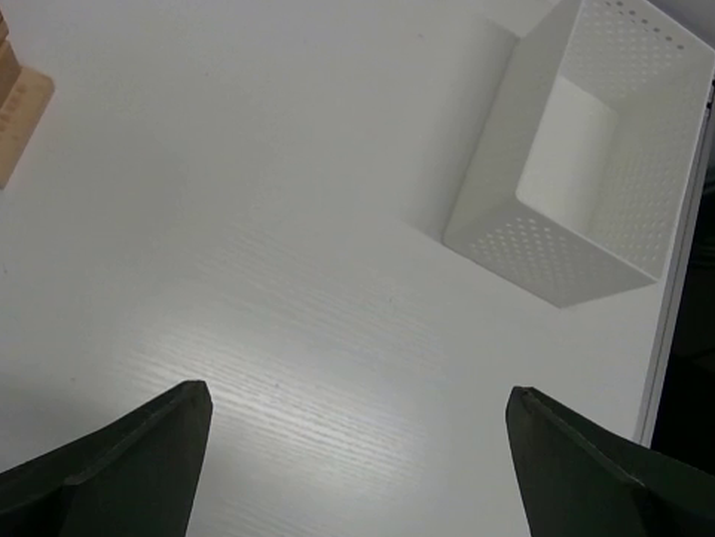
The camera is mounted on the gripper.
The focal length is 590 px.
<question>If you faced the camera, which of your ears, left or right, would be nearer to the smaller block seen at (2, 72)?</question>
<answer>right</answer>
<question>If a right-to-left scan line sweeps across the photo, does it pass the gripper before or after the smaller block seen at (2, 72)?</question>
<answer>before</answer>
